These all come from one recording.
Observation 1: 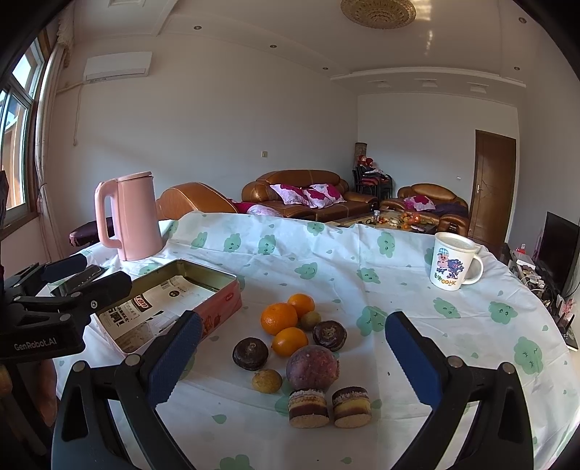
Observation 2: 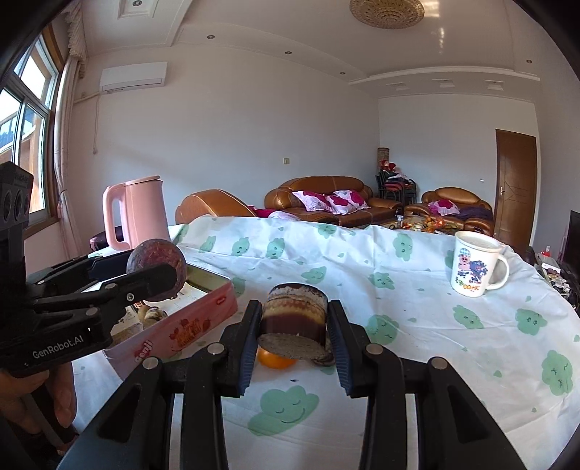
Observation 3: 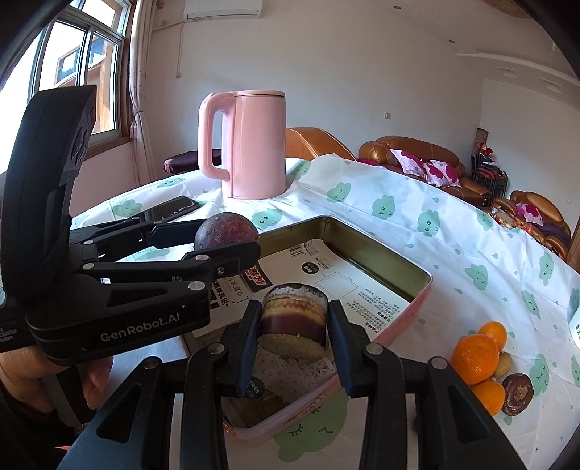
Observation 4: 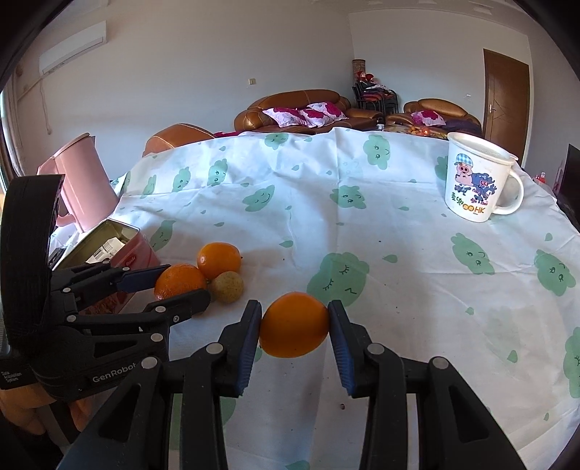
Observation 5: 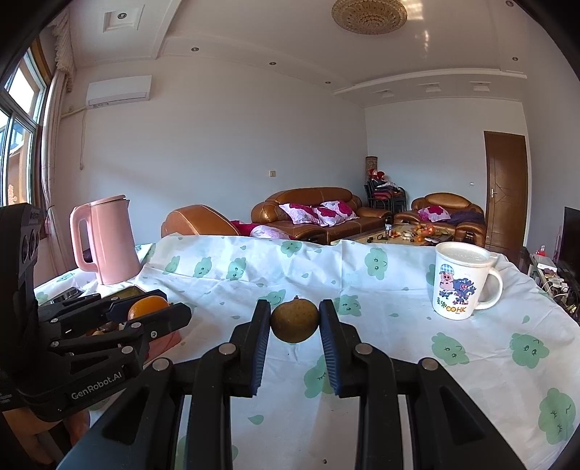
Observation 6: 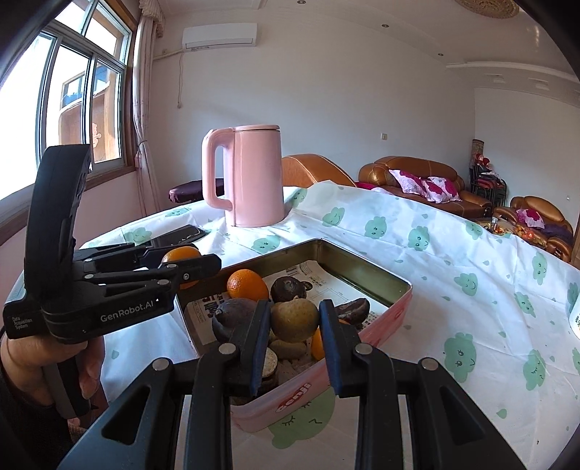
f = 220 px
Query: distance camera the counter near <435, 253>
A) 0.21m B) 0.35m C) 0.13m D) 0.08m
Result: B
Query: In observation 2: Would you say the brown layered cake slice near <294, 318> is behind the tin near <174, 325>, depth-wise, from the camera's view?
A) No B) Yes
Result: A
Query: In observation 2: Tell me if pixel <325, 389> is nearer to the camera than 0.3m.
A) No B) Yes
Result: B
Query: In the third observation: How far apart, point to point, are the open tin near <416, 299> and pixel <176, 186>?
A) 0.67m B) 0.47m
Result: B
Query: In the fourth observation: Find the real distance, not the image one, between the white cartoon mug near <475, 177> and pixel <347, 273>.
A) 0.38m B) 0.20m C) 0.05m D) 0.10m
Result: B
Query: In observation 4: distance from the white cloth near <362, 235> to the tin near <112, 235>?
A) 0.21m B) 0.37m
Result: B
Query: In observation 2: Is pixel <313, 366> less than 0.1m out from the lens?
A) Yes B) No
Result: B
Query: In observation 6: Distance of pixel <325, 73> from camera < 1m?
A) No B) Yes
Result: A
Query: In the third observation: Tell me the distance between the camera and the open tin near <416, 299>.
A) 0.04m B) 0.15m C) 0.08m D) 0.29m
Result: B
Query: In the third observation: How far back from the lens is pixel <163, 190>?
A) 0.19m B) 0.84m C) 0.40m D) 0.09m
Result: C
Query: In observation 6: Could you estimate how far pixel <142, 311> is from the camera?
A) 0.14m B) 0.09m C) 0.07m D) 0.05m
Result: B
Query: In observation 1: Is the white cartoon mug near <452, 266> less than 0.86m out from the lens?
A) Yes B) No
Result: A
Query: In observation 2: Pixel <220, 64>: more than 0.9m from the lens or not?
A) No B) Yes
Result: B
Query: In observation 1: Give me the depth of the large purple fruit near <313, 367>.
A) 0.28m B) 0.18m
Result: B
